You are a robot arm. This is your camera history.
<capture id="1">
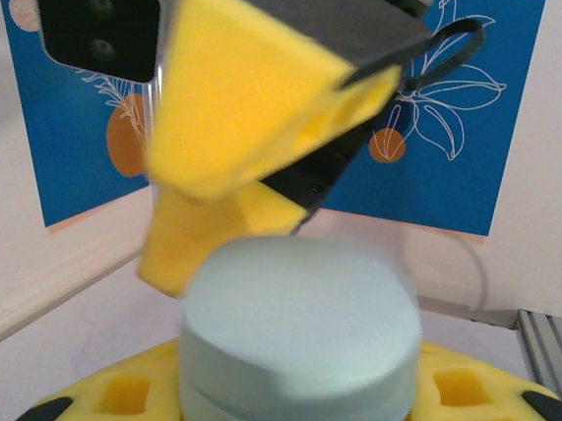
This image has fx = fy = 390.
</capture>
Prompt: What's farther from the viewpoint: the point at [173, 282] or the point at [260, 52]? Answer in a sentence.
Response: The point at [173, 282], it's more distant.

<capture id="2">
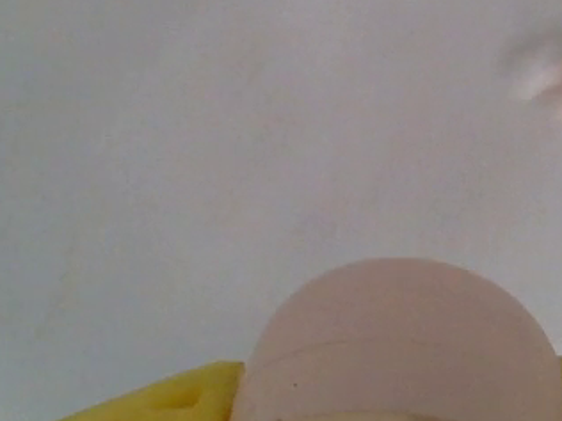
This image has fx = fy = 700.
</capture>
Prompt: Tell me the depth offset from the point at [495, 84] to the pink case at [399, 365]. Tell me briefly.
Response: -10.9 centimetres.

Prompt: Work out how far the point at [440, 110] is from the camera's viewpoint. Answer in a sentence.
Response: The depth is 18.4 centimetres.

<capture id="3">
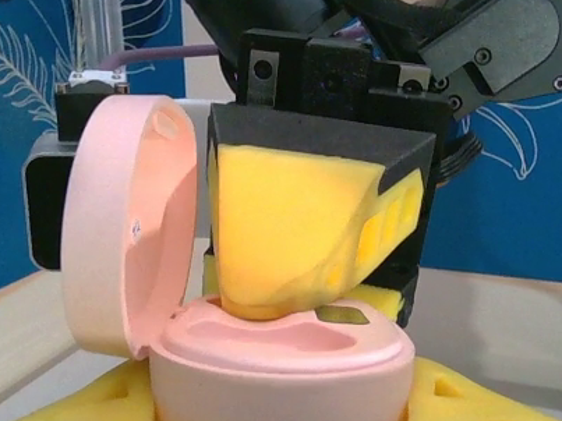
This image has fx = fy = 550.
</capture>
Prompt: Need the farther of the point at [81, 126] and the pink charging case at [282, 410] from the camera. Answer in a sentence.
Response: The point at [81, 126] is more distant.

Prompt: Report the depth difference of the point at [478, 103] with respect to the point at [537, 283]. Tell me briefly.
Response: -44.4 centimetres, approximately.

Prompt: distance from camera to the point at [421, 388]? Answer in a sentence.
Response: That's 8.1 centimetres.

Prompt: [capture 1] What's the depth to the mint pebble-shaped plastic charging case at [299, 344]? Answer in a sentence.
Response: It's 5.4 centimetres away.

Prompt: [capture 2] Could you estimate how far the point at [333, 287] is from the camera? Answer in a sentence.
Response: The camera is 8.1 centimetres from the point at [333, 287].

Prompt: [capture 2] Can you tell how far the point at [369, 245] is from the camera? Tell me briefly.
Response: Estimated at 19.8 centimetres.

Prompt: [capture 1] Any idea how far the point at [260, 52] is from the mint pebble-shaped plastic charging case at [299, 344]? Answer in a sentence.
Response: That's roughly 4.9 centimetres.

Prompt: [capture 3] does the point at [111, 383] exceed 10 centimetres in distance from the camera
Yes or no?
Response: No

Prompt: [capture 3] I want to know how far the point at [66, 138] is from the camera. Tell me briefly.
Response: Depth: 17.3 centimetres.

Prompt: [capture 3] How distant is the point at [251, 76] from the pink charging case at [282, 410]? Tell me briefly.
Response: Best guess: 11.8 centimetres.

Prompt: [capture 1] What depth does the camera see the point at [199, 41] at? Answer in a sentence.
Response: That's 6.9 centimetres.

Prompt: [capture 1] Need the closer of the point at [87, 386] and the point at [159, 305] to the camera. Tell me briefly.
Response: The point at [87, 386], it seems.

